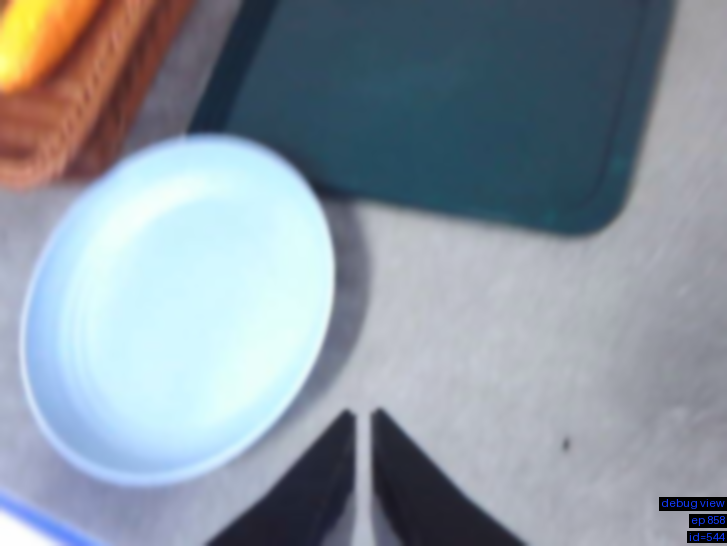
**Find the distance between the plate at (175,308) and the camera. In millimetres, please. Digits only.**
348

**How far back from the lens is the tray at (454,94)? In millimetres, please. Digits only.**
333

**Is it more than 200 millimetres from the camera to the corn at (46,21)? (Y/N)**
Y

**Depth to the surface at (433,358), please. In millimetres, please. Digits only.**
291

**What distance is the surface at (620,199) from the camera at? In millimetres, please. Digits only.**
283

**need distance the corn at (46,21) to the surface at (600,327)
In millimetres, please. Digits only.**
400

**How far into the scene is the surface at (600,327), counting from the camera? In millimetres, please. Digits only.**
272

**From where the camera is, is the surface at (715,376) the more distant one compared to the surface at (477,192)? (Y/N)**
N

